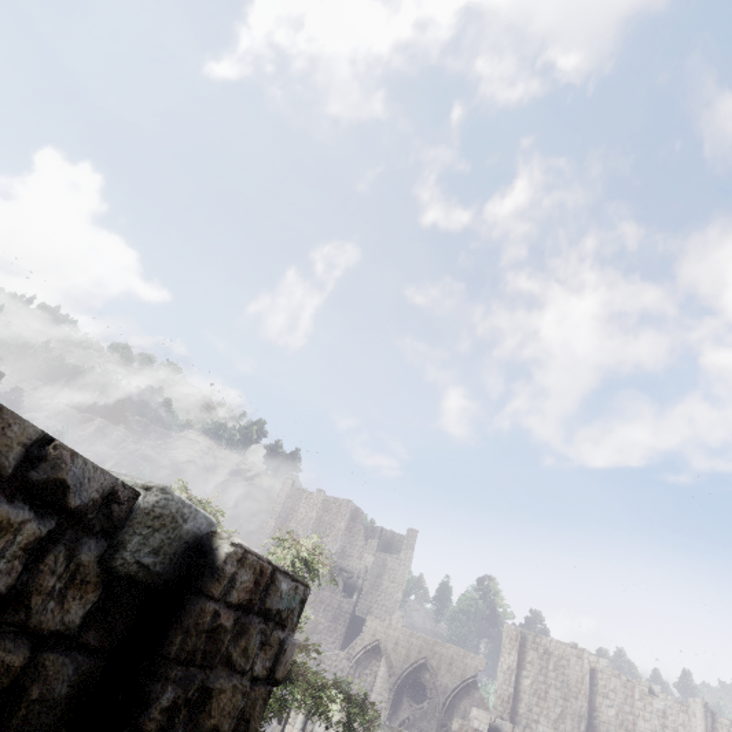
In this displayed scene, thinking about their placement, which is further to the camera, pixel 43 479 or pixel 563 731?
pixel 563 731

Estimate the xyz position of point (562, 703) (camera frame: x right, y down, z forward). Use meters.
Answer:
(14.33, 24.40, 32.03)

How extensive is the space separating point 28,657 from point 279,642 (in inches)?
69.3

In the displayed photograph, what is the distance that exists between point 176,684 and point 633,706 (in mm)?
40796

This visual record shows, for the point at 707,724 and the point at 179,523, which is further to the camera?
the point at 707,724

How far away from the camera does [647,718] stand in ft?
98.5

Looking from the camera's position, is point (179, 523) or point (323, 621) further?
point (323, 621)

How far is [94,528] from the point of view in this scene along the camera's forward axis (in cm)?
238

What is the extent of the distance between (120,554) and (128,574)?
14 cm

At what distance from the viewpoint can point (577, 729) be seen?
3068 centimetres

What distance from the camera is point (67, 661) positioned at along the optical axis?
2333 millimetres

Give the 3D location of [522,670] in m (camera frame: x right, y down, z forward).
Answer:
(12.12, 23.30, 33.97)

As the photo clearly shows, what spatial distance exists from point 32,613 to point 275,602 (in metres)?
1.60

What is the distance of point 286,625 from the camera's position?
11.6 ft

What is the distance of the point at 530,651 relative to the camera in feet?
113

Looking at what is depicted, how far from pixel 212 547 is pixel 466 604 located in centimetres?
7858

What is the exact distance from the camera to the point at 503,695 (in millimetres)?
33287

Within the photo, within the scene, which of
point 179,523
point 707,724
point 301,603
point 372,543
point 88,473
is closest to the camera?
point 88,473

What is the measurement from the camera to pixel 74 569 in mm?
2311

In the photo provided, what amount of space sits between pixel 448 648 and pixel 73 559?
41216 mm

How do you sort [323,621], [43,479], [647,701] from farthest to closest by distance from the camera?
[323,621] → [647,701] → [43,479]

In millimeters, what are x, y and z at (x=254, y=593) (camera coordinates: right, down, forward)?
(-745, 1553, 3123)

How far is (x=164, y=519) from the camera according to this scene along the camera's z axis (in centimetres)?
267
